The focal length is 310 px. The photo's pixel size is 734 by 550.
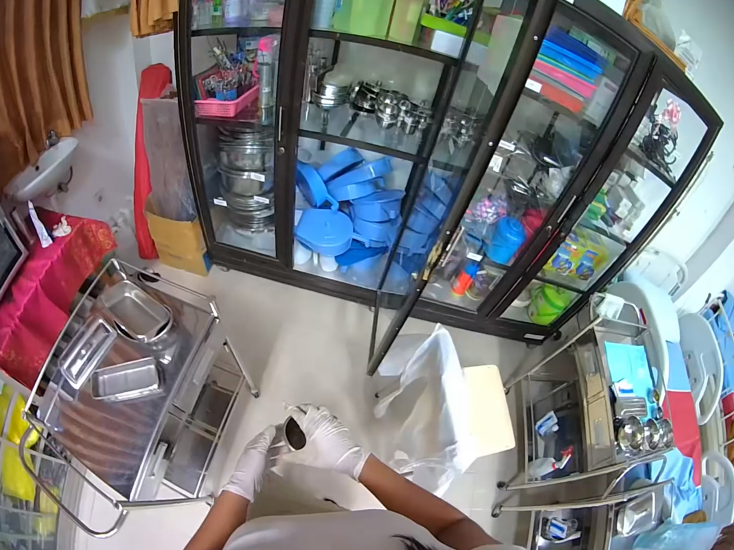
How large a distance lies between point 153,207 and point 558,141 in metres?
2.663

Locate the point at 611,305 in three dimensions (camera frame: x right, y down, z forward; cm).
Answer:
(108.7, 13.7, 105.9)

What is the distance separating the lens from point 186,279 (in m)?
1.719

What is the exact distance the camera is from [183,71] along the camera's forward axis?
2.642ft

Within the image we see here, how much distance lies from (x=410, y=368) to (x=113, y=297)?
3.030 feet

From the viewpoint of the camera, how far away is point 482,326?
1621 millimetres

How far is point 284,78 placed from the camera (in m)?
0.806

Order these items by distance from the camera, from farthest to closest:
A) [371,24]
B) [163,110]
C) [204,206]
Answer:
[204,206]
[163,110]
[371,24]

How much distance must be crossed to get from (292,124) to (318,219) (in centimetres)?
58.5

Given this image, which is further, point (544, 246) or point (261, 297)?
point (261, 297)

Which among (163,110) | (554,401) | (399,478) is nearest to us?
(399,478)

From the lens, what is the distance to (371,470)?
40.2 cm

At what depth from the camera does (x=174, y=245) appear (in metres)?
1.552

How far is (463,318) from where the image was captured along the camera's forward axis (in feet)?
5.334

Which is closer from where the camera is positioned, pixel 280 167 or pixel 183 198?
pixel 280 167

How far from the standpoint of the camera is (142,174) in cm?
142.3

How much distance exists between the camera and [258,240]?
5.140 feet

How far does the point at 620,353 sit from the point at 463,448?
2.690 ft

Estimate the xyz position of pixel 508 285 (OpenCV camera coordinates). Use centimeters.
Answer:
(67.1, 5.3, 136.5)

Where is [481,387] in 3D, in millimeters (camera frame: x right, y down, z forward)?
(443, 436, 1089)

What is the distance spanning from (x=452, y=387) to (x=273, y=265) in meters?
1.185

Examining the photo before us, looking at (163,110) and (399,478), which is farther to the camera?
(163,110)

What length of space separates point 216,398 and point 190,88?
1745 mm
